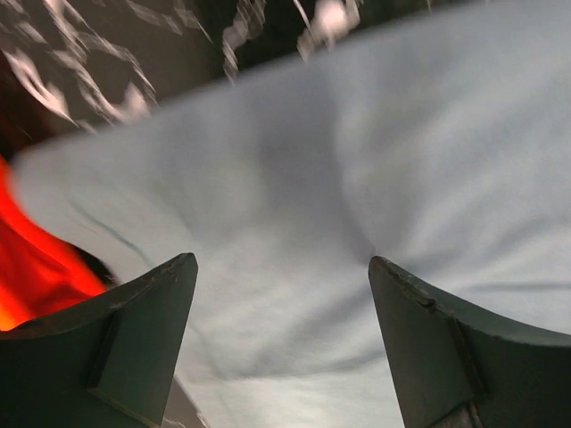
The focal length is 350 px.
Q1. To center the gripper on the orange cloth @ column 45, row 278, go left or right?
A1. Confirmed: left.

